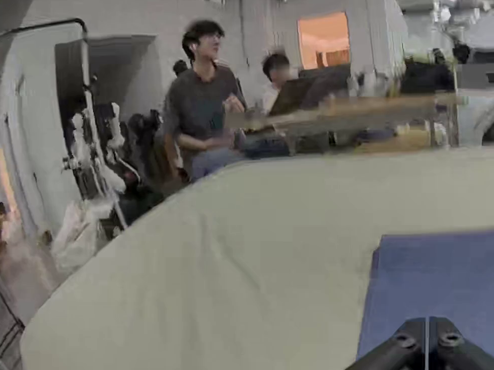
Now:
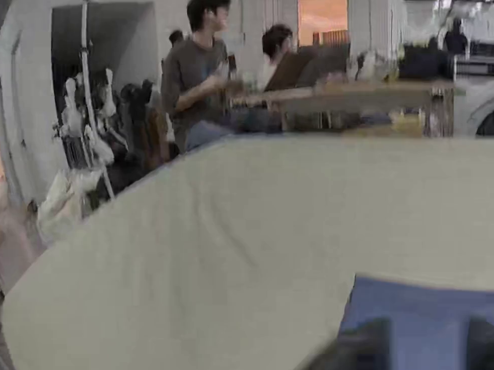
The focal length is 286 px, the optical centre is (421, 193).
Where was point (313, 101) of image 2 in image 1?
[317, 122]
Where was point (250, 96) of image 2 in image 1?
[252, 122]
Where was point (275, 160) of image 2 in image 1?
[281, 184]
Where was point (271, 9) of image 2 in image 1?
[271, 35]
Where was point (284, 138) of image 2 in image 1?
[287, 161]
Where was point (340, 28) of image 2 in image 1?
[342, 48]
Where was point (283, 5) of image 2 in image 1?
[283, 30]
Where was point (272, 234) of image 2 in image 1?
[278, 258]
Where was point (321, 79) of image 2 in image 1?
[324, 100]
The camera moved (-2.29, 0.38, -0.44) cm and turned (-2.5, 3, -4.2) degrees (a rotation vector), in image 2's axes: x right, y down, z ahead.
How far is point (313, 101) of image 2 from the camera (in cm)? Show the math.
In image 1: (317, 122)
Lens distortion: too large to triangulate
Estimated depth ≈ 128.8 cm
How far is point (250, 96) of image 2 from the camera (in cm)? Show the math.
In image 1: (252, 122)
Lens distortion: too large to triangulate
Estimated depth ≈ 106.8 cm
